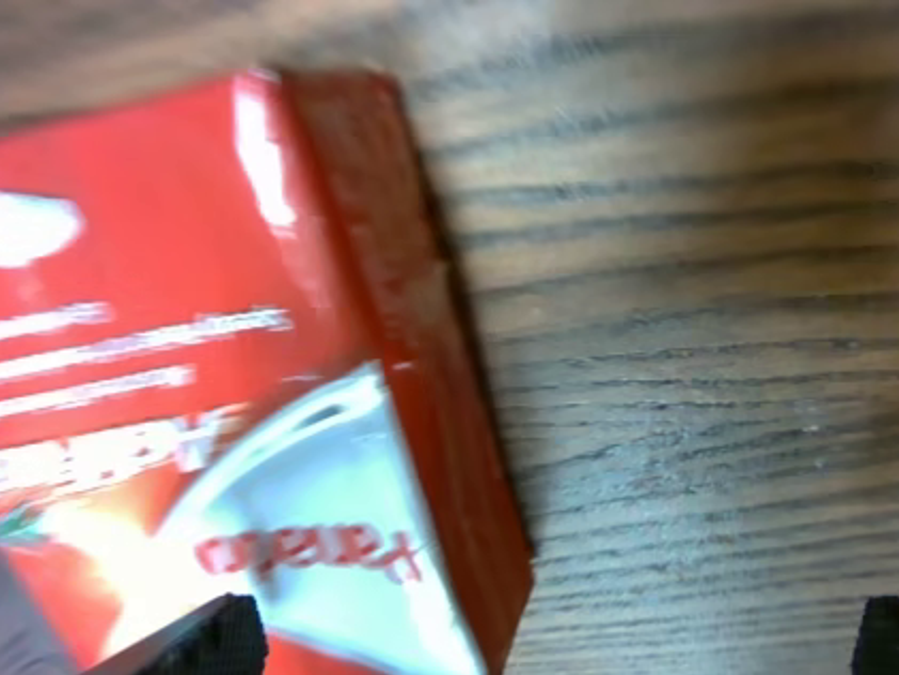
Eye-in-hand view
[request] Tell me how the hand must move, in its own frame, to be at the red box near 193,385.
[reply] 4.6 cm to the left, then 3.4 cm up, then 0.9 cm forward
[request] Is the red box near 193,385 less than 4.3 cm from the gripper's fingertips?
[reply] no
